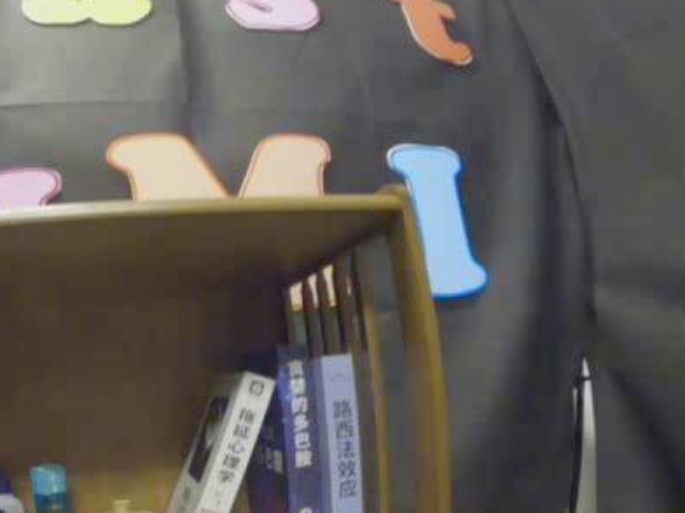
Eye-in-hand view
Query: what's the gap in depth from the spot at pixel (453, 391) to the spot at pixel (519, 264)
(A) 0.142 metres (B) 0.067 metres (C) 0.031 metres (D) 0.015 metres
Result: A
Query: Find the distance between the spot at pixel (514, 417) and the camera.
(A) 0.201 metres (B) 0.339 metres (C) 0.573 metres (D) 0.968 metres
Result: D
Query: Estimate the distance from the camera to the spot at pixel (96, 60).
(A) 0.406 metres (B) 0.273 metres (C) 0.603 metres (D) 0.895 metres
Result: D
